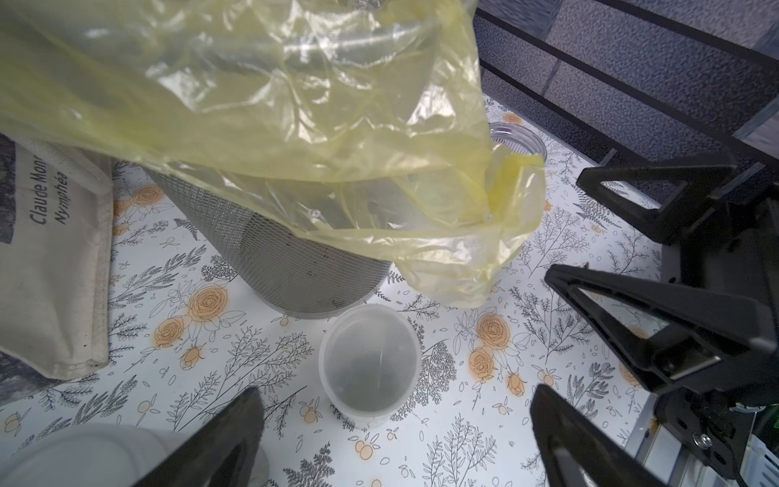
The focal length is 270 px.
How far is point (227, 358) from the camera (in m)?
0.28
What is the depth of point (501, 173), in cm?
14.6
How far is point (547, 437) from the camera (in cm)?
8.6
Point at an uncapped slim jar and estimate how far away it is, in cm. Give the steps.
Pixel: (370, 362)
Endpoints: (331, 323), (408, 400)
Apparent size = √((408 − 331)² + (400 − 323)²) = 109 px
True size ≈ 6.6 cm
Distance = focal length × true size / apparent size = 270 × 6.6 / 109 = 16.3 cm
